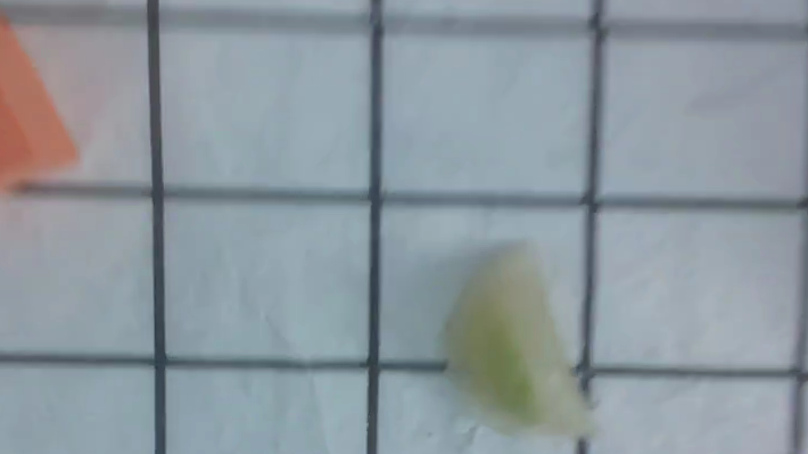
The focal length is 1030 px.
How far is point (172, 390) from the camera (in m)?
0.23
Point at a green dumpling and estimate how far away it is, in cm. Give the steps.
Position in the image: (511, 349)
Edges: (475, 268), (534, 434)
Size in pixels = sqrt((534 - 475)**2 + (434 - 268)**2) = 176 px
True size ~ 4.1 cm
Depth = focal length * true size / size in pixels = 1030 * 4.1 / 176 = 24.0 cm
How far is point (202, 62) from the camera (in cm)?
22.3
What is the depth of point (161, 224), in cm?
22.7
